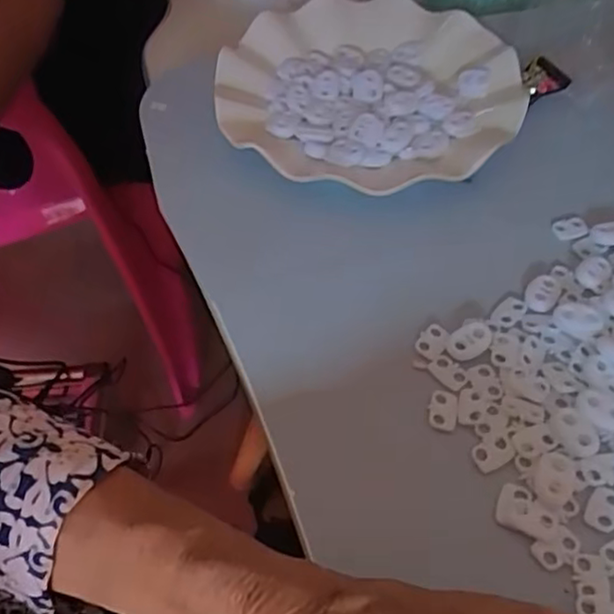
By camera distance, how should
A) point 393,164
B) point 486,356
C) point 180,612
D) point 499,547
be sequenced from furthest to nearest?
point 393,164 > point 486,356 > point 499,547 > point 180,612

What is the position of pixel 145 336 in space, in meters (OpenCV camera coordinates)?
(-0.377, 0.069, 1.544)

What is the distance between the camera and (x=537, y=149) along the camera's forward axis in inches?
16.40

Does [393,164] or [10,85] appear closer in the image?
[393,164]

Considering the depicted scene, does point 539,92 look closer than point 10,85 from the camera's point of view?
Yes

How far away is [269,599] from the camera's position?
0.202 meters

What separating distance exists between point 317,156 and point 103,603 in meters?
0.248

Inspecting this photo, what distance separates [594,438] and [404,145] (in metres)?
0.184

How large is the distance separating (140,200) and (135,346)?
754 millimetres

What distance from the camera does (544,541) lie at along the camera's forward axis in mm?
257

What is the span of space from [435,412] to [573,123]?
0.226 m

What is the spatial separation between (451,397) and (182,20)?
0.715 meters

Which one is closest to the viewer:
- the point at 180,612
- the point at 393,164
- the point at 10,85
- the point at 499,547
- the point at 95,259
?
the point at 180,612

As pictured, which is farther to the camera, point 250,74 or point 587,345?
point 250,74

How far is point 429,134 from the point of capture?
380 mm

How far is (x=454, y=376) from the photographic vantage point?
30.2 cm

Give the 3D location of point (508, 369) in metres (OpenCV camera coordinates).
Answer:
(0.091, 0.028, 0.302)

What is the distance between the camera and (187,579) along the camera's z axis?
8.69 inches

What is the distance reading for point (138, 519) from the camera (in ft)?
0.777

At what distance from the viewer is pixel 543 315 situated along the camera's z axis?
1.049ft

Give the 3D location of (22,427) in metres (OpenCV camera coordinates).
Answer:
(-0.116, 0.049, 0.269)

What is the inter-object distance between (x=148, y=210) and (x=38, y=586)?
0.664 meters

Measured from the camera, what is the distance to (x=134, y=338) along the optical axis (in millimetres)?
1535
